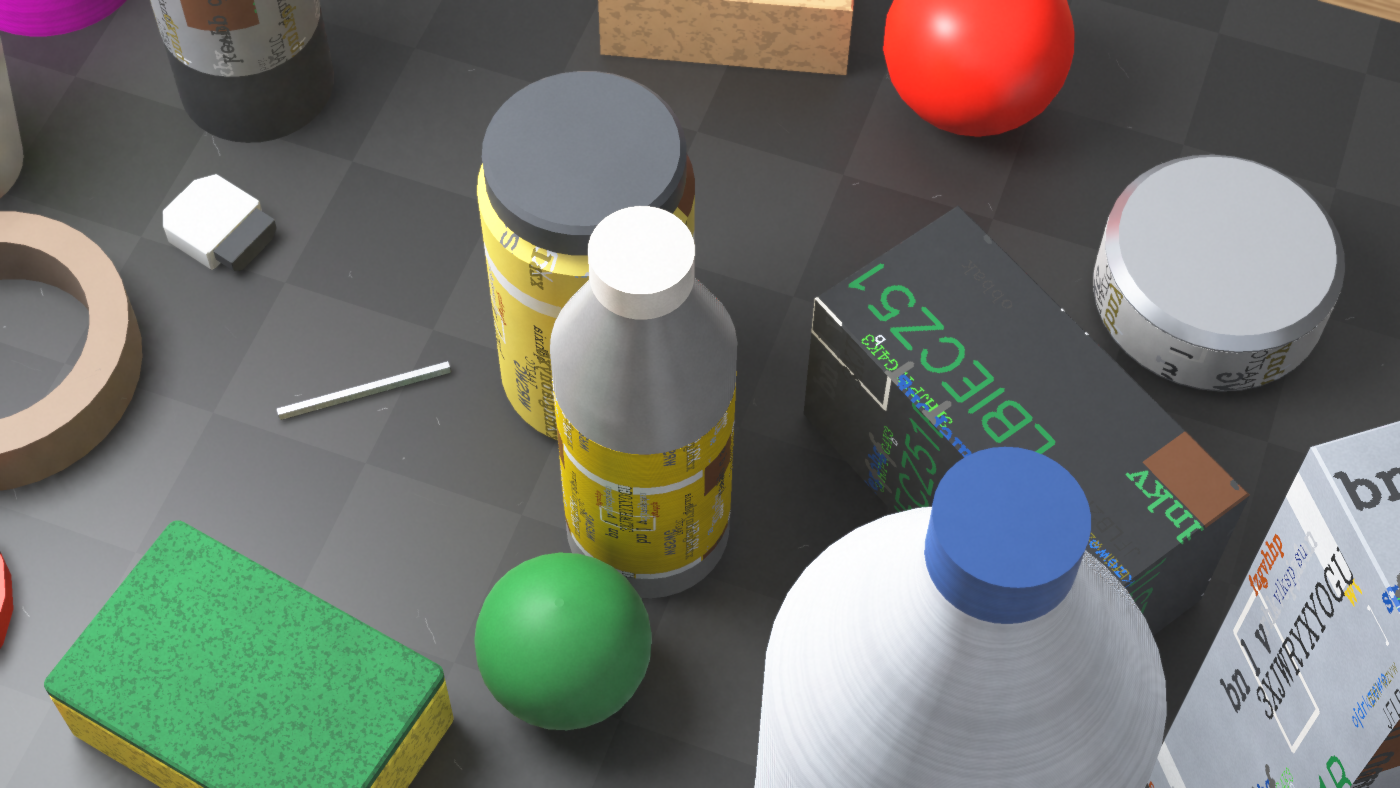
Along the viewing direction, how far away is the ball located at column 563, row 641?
26.9 inches.
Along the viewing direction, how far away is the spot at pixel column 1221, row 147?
33.5 inches.
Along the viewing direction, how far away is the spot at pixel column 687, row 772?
28.3 inches.
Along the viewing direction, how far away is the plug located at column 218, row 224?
32.1 inches.
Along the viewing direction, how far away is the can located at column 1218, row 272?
30.7 inches.
